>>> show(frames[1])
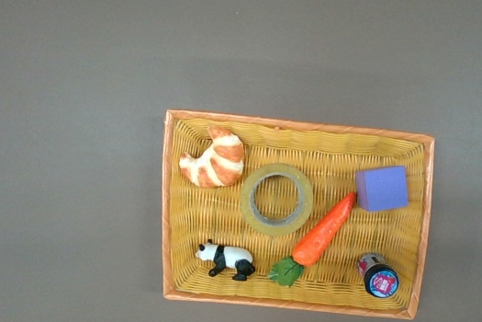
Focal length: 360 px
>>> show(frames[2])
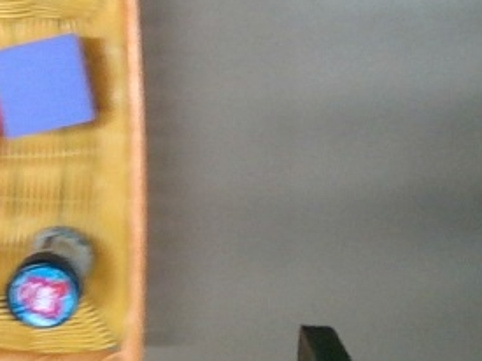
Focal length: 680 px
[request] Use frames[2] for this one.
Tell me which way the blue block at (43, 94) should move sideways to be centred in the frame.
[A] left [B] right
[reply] B
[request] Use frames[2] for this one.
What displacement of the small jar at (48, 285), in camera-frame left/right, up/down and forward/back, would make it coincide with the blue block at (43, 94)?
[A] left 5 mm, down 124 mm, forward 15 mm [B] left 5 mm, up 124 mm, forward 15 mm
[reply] B
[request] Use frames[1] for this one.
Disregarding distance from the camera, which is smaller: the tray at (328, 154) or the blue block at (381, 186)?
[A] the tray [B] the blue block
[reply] B
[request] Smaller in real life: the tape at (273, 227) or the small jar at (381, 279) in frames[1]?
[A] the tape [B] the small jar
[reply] B
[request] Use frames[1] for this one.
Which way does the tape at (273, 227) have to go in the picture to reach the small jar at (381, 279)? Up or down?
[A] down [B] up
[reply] A
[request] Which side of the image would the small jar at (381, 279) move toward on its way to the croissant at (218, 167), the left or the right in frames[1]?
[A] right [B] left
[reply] B
